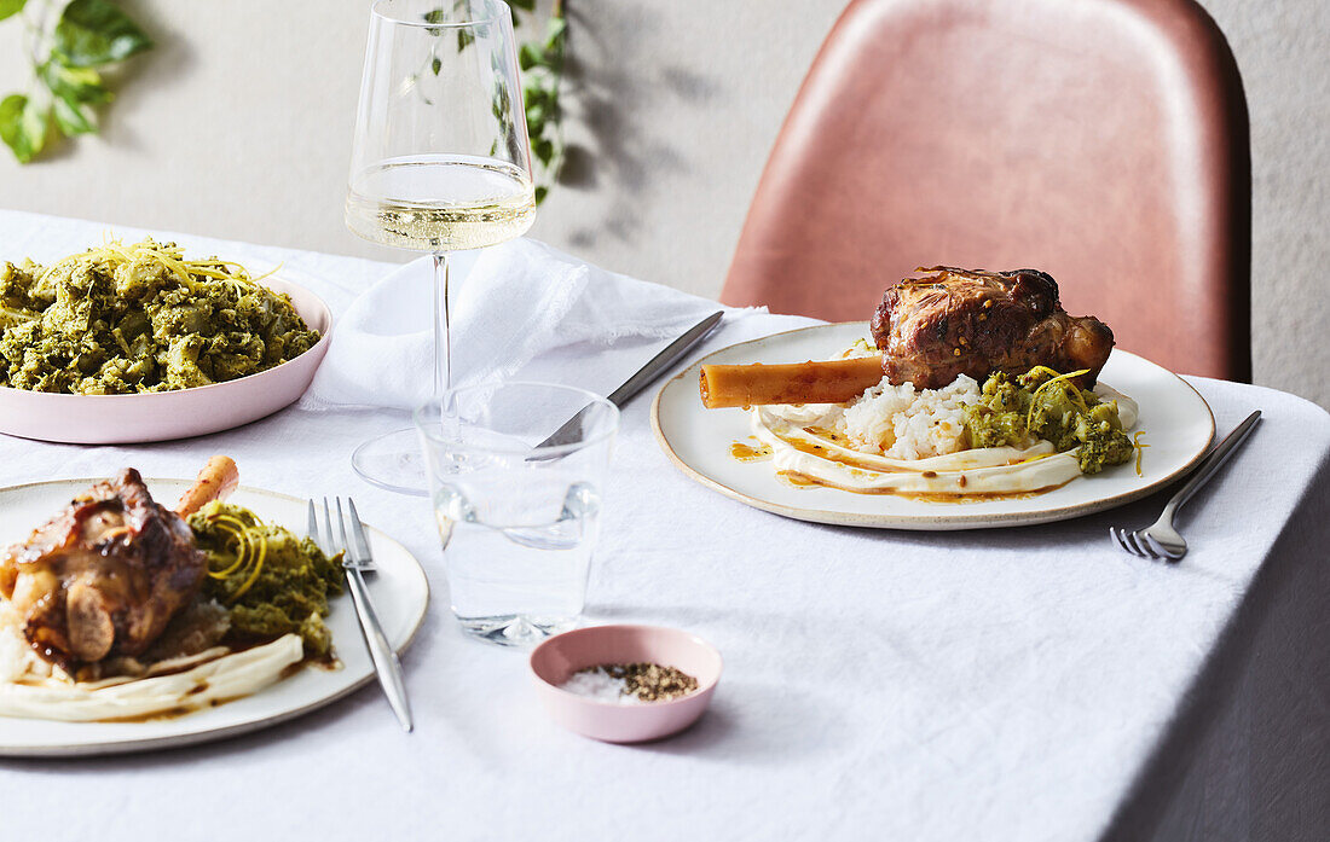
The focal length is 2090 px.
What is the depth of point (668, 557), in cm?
94.2
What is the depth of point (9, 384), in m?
1.053
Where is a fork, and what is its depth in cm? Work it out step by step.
Position in the image: (362, 598)
Endpoints: (324, 497), (408, 731)
Apparent size = sqrt((408 - 324)**2 + (731 - 497)**2) = 249 px
Actual size ~ 10.0 cm
Depth = focal length * actual size / apparent size = 2090 * 10.0 / 249 = 83.9 cm
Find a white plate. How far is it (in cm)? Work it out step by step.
Position in the image: (823, 505)
Endpoints: (655, 437), (1202, 453)
Apparent size = sqrt((1202 - 655)**2 + (453 - 437)**2) = 547 px
Actual size ~ 26.8 cm
Depth = focal length * actual size / apparent size = 2090 * 26.8 / 547 = 102.4 cm
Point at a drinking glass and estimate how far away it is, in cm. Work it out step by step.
Position in the image: (516, 503)
Endpoints: (516, 383), (516, 643)
Apparent size = 643 - 383 = 260 px
Actual size ~ 10.6 cm
Depth = focal length * actual size / apparent size = 2090 * 10.6 / 260 = 85.2 cm
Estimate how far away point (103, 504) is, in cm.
80.7
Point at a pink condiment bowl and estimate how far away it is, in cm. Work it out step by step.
Position in the image: (624, 652)
Endpoints: (535, 680), (720, 679)
Apparent size = sqrt((720 - 535)**2 + (680 - 679)**2) = 185 px
Actual size ~ 7.2 cm
Depth = focal length * actual size / apparent size = 2090 * 7.2 / 185 = 81.3 cm
